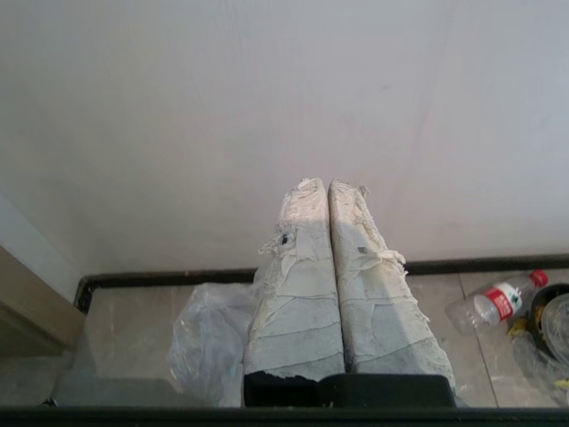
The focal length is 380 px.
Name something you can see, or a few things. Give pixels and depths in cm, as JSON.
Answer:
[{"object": "bag", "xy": [207, 337], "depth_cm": 53.6}]

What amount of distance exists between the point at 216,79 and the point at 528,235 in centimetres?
66.2

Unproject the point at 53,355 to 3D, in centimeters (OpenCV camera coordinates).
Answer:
(-46.1, 28.4, 76.7)

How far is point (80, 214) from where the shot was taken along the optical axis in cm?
67.3

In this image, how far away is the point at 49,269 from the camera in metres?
0.740

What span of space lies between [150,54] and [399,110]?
12.23 inches

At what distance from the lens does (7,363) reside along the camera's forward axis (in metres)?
0.770

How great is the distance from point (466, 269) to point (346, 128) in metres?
0.489

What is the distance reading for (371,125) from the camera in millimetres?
515

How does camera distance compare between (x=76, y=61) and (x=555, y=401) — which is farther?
(x=555, y=401)

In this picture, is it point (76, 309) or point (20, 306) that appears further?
point (76, 309)

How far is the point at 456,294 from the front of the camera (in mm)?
788

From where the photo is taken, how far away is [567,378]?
0.654 metres

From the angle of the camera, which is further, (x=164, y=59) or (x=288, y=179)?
(x=288, y=179)

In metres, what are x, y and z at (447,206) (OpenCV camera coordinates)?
(0.283, -0.012, 0.659)

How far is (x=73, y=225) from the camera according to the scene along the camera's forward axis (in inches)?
27.40

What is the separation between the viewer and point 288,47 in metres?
0.427

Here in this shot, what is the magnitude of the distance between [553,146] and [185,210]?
585 millimetres
